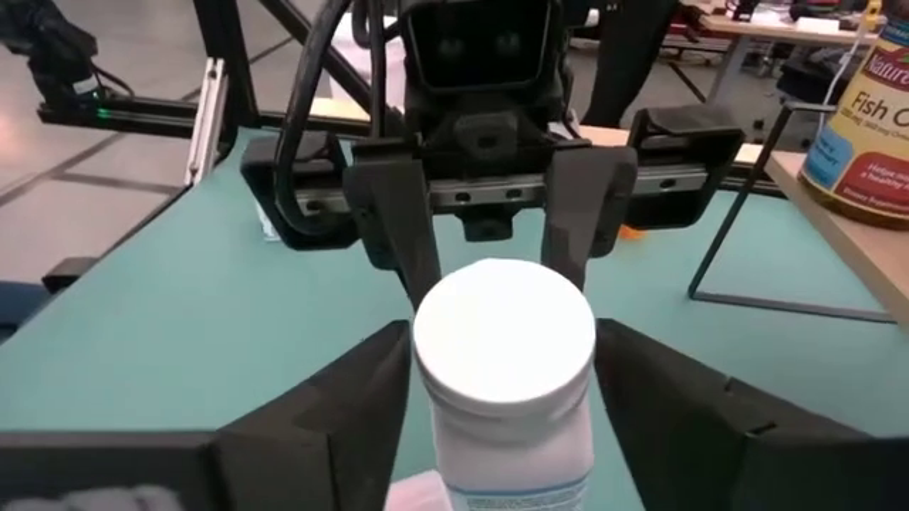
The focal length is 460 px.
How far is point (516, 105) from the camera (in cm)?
17.3
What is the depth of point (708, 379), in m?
0.07
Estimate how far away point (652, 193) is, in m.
0.19
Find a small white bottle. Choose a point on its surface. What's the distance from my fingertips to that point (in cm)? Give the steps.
Where the fingertips would meet: pixel (500, 337), depth ≈ 10.9 cm
Small white bottle: pixel (503, 321), depth ≈ 9.6 cm
Ahead = object depth - fingertip depth = 9.6 - 10.9 = -1.3 cm
Right of the fingertips ≈ -0.1 cm
Down from the fingertips ≈ -0.5 cm
Distance = sqrt(ahead^2 + right^2 + down^2) = sqrt((-1.3)^2 + (-0.1)^2 + (-0.5)^2) = 1.4 cm
